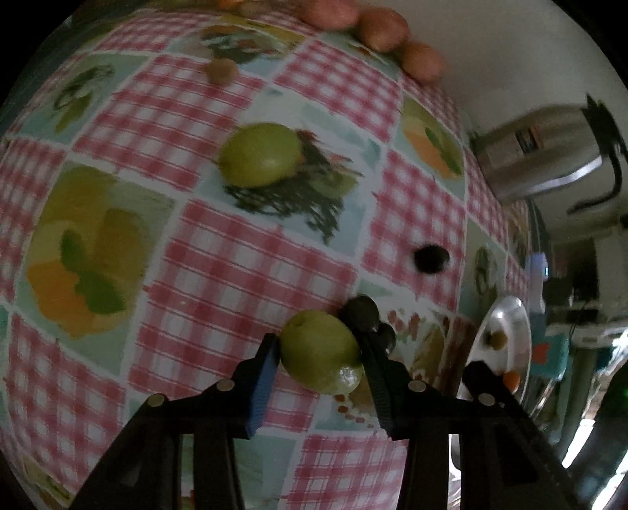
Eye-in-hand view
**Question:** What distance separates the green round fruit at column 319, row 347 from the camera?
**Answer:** about 10.4 cm

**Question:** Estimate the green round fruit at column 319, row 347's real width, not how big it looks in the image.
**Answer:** about 3.7 cm

